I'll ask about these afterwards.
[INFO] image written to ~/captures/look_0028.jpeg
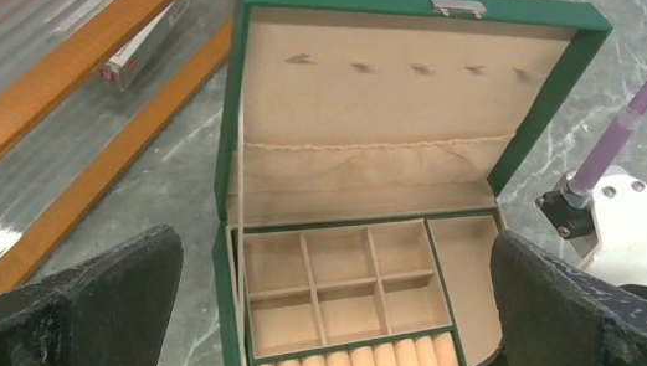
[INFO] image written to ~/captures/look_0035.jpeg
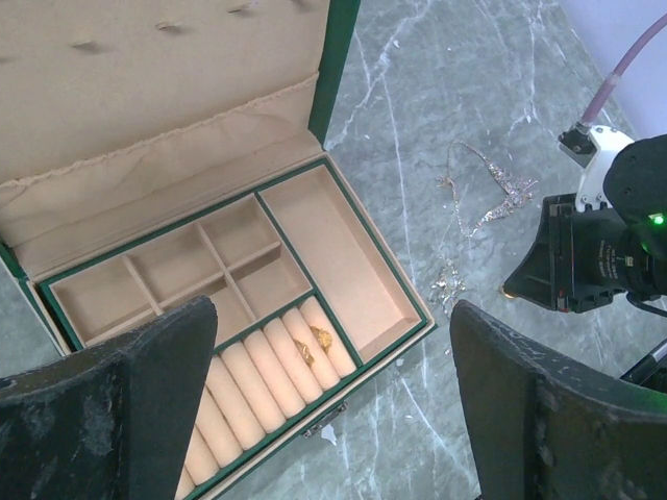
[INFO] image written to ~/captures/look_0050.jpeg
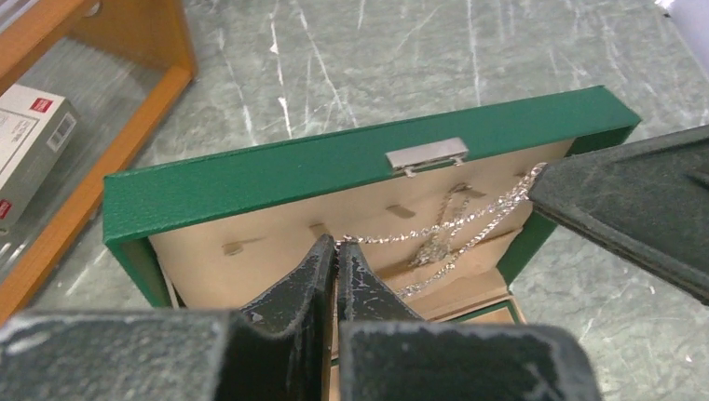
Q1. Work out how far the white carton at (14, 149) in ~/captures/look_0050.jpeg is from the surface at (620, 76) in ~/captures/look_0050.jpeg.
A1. 67.2cm

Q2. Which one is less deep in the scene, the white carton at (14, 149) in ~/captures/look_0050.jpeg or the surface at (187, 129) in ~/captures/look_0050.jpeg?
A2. the white carton at (14, 149) in ~/captures/look_0050.jpeg

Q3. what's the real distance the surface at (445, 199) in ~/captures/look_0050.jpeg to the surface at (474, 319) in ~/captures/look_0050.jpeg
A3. 13.2cm

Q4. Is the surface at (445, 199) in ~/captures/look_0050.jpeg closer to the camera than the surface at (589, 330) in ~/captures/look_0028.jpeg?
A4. no

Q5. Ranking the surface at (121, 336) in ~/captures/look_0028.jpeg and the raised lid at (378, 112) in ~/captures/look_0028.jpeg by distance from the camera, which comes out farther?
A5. the raised lid at (378, 112) in ~/captures/look_0028.jpeg

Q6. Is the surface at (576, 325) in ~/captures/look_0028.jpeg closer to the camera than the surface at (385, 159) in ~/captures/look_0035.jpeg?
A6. yes

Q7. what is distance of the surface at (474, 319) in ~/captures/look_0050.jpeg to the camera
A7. 30.2cm

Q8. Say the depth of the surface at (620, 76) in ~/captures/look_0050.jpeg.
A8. 53.5cm

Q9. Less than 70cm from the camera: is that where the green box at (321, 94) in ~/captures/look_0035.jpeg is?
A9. yes

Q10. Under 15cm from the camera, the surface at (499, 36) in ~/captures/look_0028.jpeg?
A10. no

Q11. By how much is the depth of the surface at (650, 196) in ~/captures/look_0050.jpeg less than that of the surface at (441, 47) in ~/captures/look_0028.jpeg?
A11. 22.4cm

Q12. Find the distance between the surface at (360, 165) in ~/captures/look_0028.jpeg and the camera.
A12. 38.4cm

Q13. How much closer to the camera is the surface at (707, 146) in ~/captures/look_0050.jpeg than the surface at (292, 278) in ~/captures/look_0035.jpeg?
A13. 24.9cm

